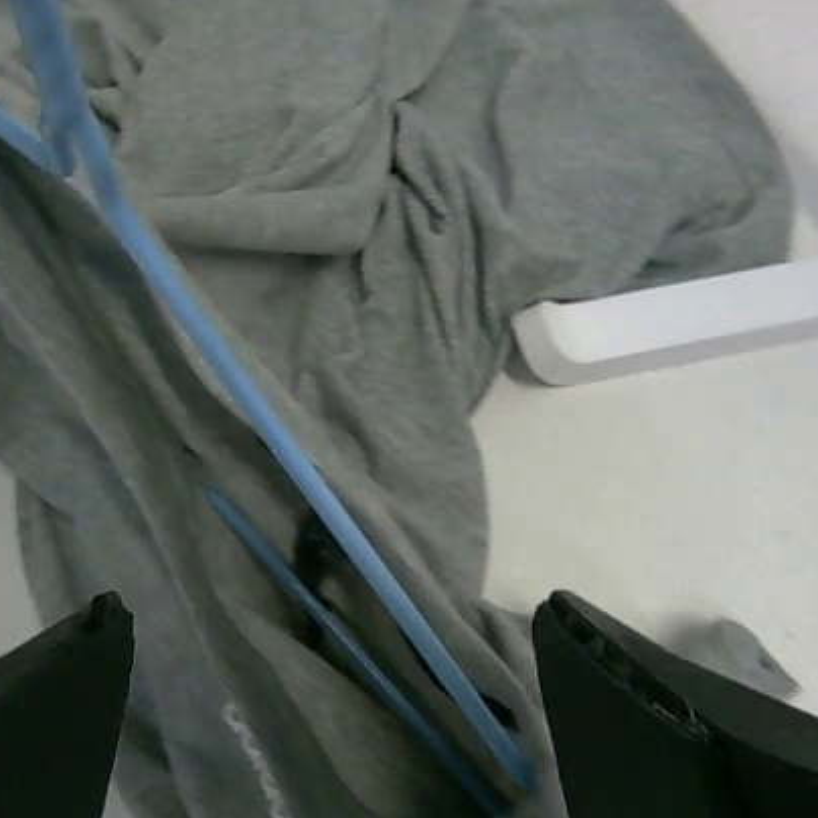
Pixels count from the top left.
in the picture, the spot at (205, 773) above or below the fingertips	below
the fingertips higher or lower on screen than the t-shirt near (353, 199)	lower
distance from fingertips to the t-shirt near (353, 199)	22.4 cm
